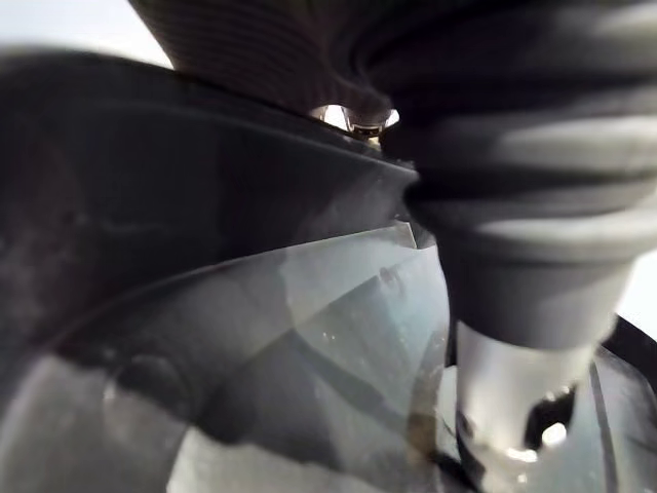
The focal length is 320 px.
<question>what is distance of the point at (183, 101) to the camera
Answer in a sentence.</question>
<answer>In this image, the depth of the point at (183, 101) is roughly 0.062 m.</answer>
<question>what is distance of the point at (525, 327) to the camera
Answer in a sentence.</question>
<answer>In this image, the depth of the point at (525, 327) is roughly 0.066 m.</answer>
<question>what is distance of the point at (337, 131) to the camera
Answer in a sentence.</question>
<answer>In this image, the depth of the point at (337, 131) is roughly 0.101 m.</answer>
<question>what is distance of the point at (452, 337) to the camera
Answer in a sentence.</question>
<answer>In this image, the depth of the point at (452, 337) is roughly 0.093 m.</answer>
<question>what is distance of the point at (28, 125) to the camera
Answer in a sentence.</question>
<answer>In this image, the depth of the point at (28, 125) is roughly 0.047 m.</answer>
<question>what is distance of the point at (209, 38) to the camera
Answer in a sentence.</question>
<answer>In this image, the depth of the point at (209, 38) is roughly 0.073 m.</answer>
